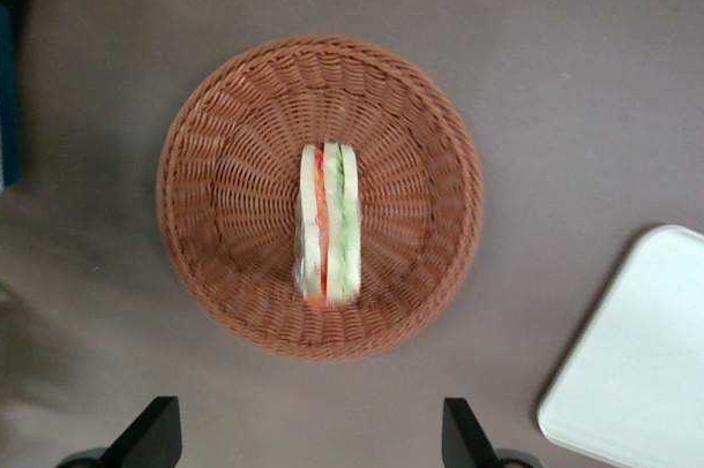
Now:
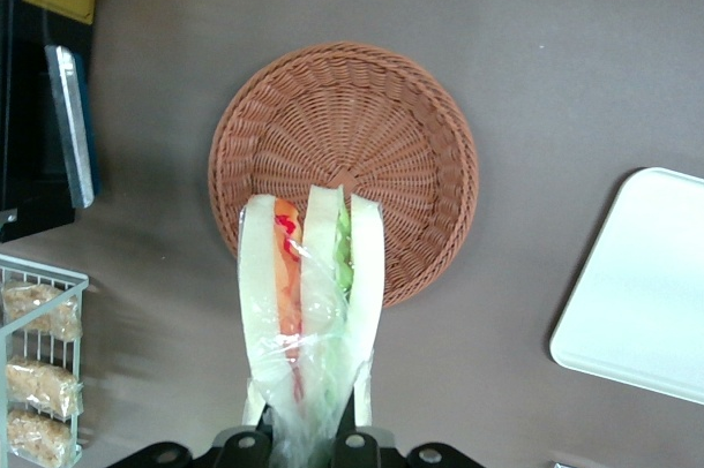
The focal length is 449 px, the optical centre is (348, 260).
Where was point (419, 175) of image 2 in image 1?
[411, 206]
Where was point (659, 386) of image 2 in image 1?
out of view
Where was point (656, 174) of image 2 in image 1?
[674, 232]
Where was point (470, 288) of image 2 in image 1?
[455, 340]
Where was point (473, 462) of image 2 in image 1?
on the gripper
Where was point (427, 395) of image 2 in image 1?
[393, 458]
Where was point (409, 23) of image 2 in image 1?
[418, 27]
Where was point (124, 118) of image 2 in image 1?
[61, 95]
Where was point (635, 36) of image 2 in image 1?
[669, 76]
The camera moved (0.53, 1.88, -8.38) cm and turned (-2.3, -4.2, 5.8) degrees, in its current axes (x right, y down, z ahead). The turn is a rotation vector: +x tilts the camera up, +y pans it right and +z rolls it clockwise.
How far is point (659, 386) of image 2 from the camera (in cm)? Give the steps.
Same point in image 1: out of view, so can't triangulate
Estimated depth ≈ 58.2 cm
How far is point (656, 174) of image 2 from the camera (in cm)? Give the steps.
Same point in image 1: (674, 232)
Lens distortion: small
Corrected for the turn = (674, 232) rotated by (2.3, 4.2, -5.8) degrees = (723, 175)
Parallax in x = 723 - 656 = 67 px
Pixels from centre = 723 - 348 = 375 px
Depth = (focal length · move right - pixels from centre · move ahead) / parallax = (449 · 0.53 - 375 · (-8.38)) / 67 = (237.97 - (-3142.5)) / 67 = 3380.47 / 67 = 50.5 cm
